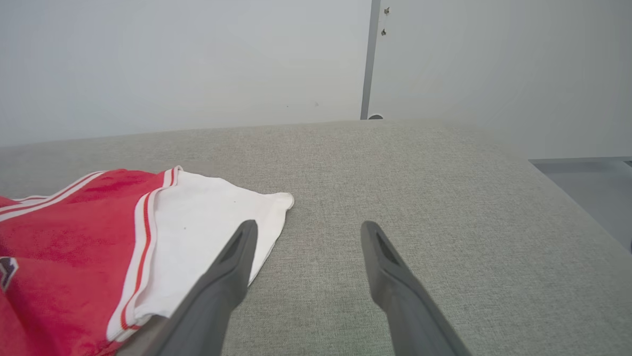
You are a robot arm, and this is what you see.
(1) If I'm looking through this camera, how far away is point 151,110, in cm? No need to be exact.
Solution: Its depth is about 54 cm.
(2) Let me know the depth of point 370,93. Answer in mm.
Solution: 633 mm or so.
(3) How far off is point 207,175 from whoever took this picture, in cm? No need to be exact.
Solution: Depth: 27 cm.
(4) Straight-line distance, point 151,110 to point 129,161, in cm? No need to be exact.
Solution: My estimate is 29 cm.
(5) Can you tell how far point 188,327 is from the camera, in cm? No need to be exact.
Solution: 6 cm or so.
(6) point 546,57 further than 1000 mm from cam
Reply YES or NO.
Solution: NO
